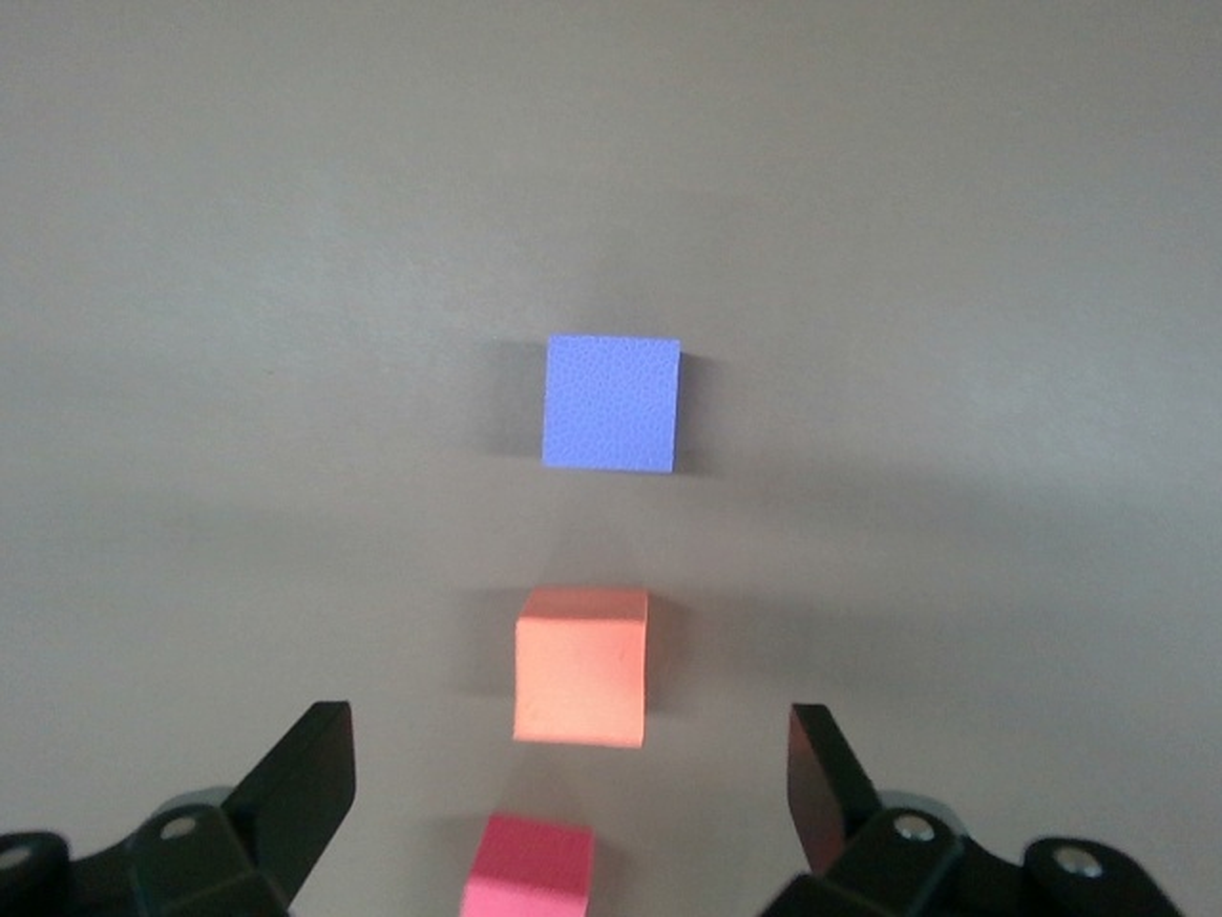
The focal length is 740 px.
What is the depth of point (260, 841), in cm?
11.5
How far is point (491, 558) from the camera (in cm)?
40.9
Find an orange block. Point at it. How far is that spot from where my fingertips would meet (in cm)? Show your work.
Where the fingertips would meet: at (570, 746), depth ~ 16.4 cm
Orange block: at (579, 667), depth ~ 35.2 cm
Forward = object depth - fingertip depth = 35.2 - 16.4 = 18.8 cm
Right of the fingertips ~ -0.8 cm
Down from the fingertips ~ 3.3 cm
Distance = sqrt(forward**2 + right**2 + down**2) = sqrt(18.8**2 + (-0.8)**2 + 3.3**2) = 19.1 cm
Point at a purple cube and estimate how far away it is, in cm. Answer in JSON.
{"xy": [611, 404], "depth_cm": 34.0}
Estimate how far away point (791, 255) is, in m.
0.387
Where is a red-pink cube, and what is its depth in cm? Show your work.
Position in the image: (527, 864)
Edges: (472, 865), (592, 865)
Apparent size = 592 - 472 = 120 px
Physical size ~ 6.4 cm
Distance = focal length * physical size / apparent size = 740 * 6.4 / 120 = 39.5 cm
